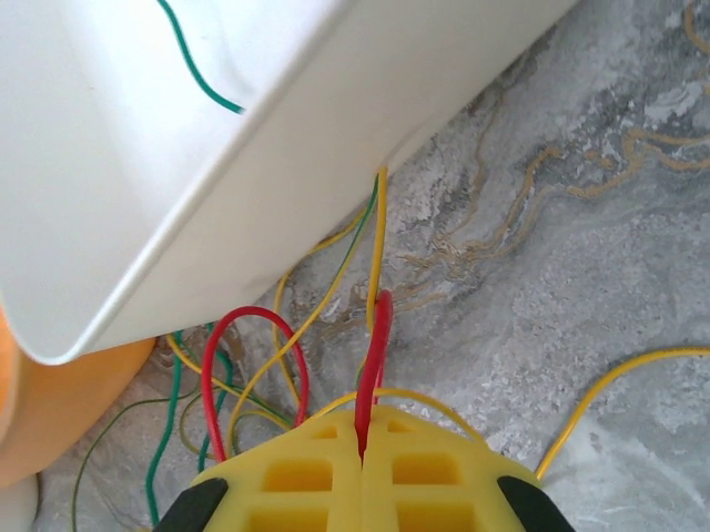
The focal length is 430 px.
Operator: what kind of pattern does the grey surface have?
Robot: marble-like swirls and veins
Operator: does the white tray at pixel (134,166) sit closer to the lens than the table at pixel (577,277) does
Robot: No
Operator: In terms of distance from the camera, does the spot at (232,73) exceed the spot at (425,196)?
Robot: Yes
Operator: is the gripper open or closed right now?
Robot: the gripper is closed, with its two fingers together.
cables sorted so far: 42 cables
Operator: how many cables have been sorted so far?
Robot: 42 cables have been sorted so far.
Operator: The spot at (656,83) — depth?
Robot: 0.105 m
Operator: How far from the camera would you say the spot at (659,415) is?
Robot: 0.107 m
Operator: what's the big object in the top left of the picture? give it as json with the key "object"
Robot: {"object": "white plastic container"}
